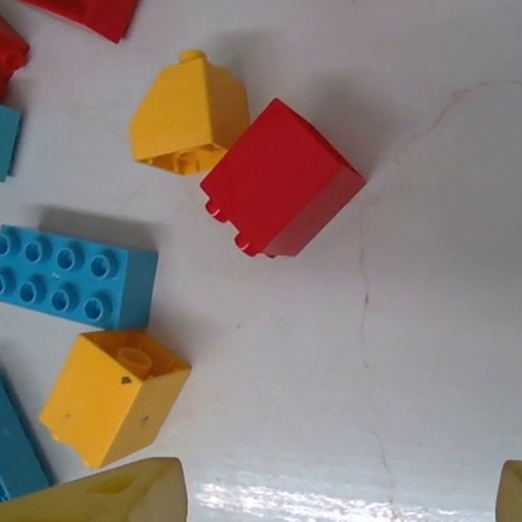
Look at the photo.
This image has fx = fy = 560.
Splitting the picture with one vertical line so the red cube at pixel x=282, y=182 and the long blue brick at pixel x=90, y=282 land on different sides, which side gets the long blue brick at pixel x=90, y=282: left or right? Left.
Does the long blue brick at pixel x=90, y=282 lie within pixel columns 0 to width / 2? Yes.
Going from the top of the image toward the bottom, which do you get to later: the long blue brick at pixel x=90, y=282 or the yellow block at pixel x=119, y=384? The yellow block.
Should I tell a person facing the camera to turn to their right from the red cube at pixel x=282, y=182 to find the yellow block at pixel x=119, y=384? Yes.
